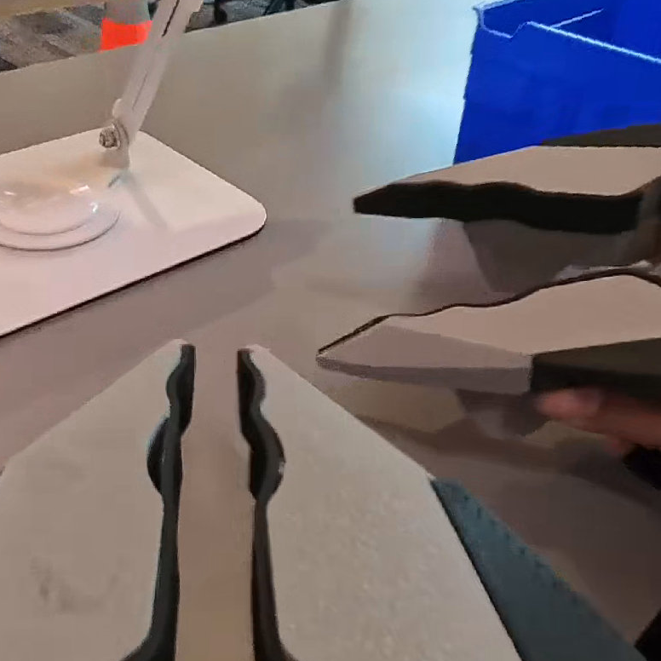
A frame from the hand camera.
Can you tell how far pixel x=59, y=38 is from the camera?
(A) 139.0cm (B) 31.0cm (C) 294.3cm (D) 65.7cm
C
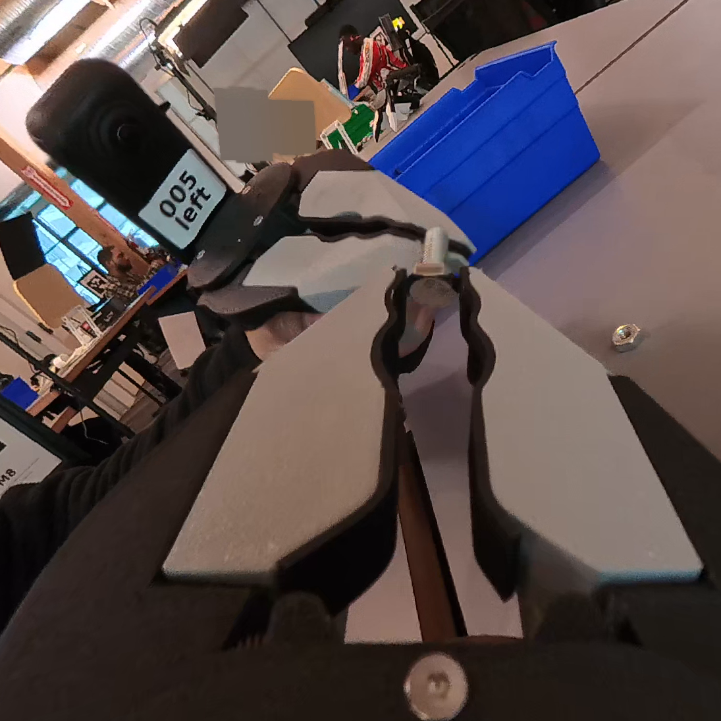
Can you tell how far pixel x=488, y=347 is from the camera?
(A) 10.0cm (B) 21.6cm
A
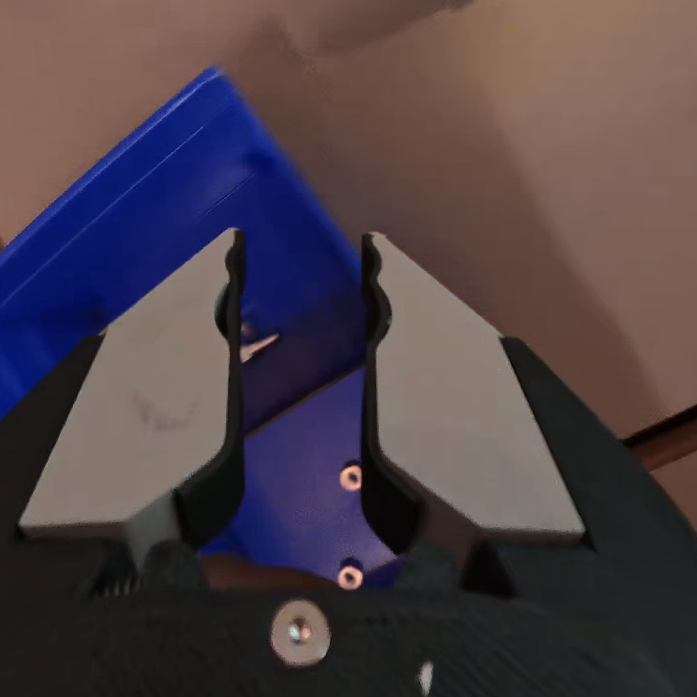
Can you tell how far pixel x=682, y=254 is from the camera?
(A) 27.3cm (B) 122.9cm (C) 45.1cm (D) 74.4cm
A
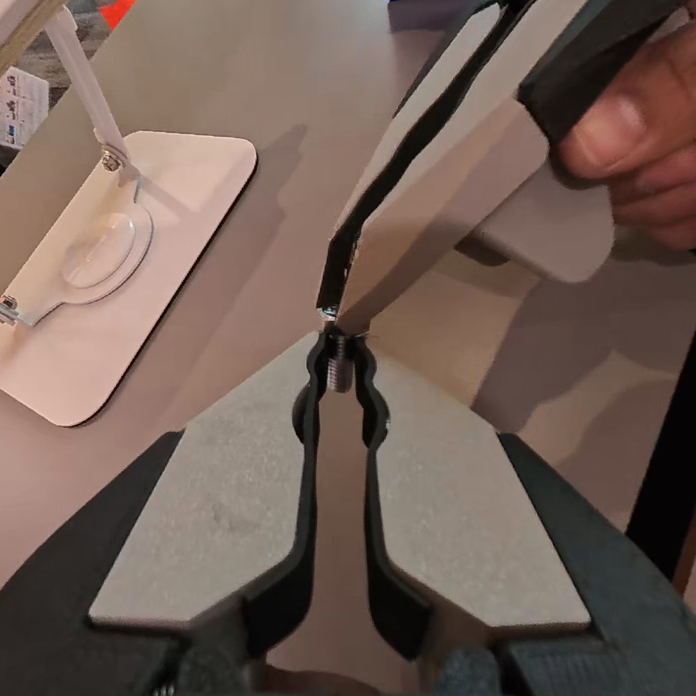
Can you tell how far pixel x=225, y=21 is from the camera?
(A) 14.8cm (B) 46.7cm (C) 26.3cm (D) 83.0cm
B
